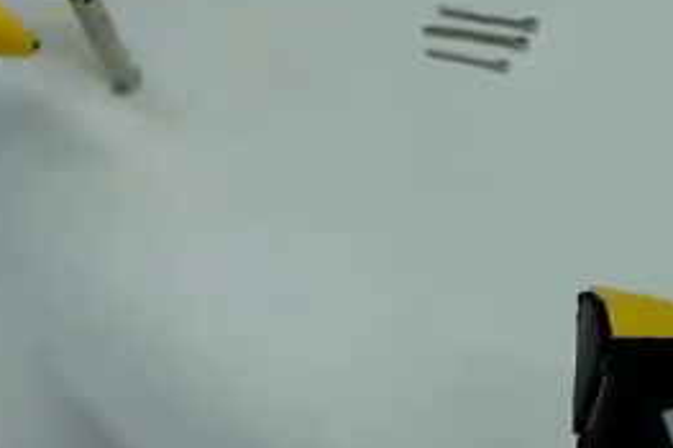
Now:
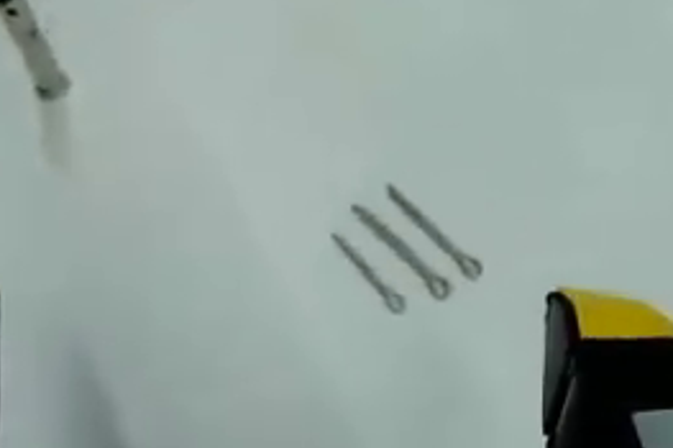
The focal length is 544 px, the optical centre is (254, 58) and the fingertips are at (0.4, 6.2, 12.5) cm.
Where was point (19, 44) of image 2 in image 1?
[89, 37]
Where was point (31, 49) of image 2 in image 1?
[102, 44]
